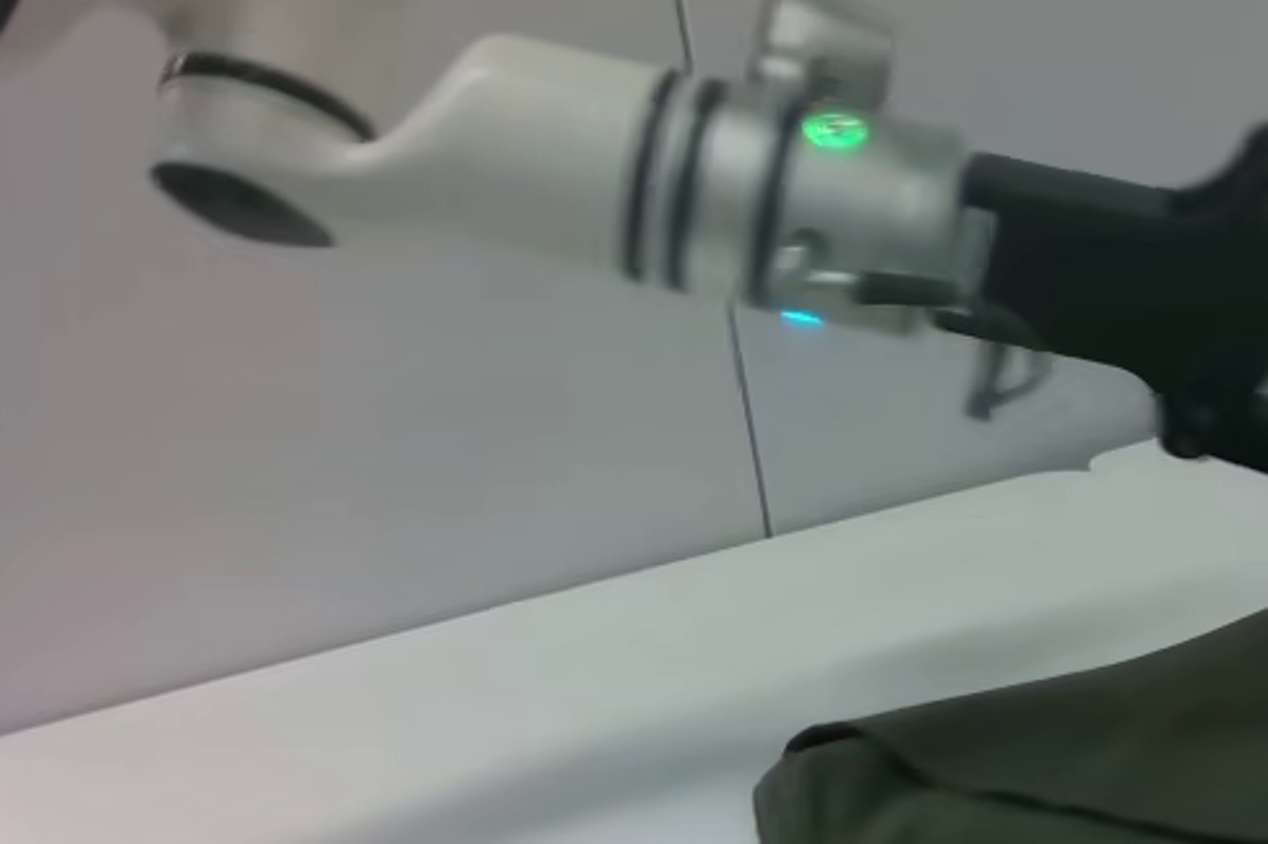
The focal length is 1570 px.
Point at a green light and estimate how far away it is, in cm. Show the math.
Pixel: (837, 131)
Edges: (803, 131), (870, 131)
Size in the image = 870 - 803 = 67 px
Real size ≈ 2.0 cm
Distance from the camera = focal length * real size / size in the image = 1570 * 2.0 / 67 = 46.9 cm
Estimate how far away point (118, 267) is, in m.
0.693
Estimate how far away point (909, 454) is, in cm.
88.2
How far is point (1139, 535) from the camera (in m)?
0.744
